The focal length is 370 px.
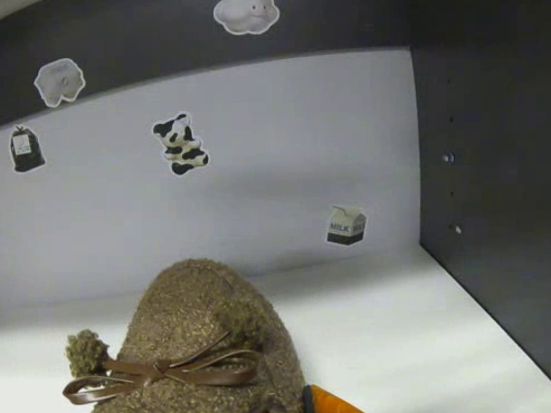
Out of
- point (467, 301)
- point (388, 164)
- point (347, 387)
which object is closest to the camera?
point (347, 387)

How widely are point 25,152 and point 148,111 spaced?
0.419 feet

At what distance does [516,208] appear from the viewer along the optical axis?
18.5cm

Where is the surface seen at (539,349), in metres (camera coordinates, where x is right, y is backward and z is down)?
(0.170, -0.167, 0.104)

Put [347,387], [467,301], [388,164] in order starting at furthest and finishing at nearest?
[388,164], [467,301], [347,387]

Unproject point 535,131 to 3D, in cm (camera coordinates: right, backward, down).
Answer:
(14.0, -15.2, -4.8)

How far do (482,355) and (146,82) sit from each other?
1.129 ft

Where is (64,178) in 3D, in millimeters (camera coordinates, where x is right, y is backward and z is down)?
(-191, -282, -31)

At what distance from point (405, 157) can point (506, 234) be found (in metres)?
0.142

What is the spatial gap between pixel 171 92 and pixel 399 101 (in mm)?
196

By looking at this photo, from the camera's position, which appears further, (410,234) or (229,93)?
(410,234)

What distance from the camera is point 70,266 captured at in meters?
0.319

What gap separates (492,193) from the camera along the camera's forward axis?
210mm

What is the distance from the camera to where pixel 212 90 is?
10.75 inches

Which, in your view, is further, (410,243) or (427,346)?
(410,243)

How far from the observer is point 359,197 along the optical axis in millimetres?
330

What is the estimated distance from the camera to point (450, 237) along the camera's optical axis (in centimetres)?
28.2

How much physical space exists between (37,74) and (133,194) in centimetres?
15.6

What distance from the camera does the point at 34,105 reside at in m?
0.249

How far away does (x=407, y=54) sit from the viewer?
27.5 cm

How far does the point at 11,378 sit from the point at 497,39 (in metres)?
0.463

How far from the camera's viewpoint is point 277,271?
0.353m

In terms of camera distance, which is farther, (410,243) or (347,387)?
(410,243)
